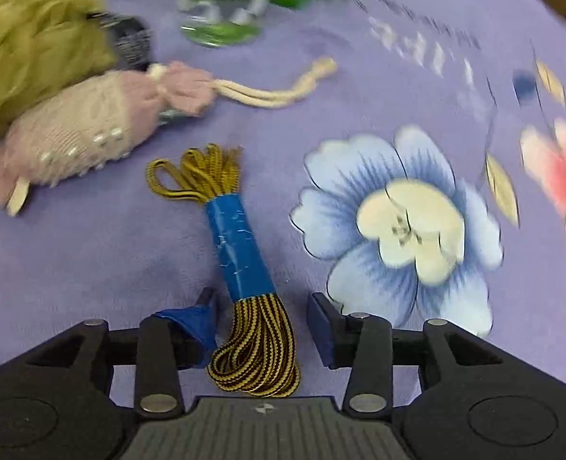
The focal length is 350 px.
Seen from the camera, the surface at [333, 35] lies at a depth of 9.7 in.
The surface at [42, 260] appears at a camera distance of 5.8 in.
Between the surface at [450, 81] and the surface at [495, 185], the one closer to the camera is the surface at [495, 185].
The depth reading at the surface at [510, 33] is 11.6 in.
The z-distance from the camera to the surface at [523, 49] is 11.3 in.
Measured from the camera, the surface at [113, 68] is 7.3 in away.
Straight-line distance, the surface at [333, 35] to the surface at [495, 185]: 6.5 in.
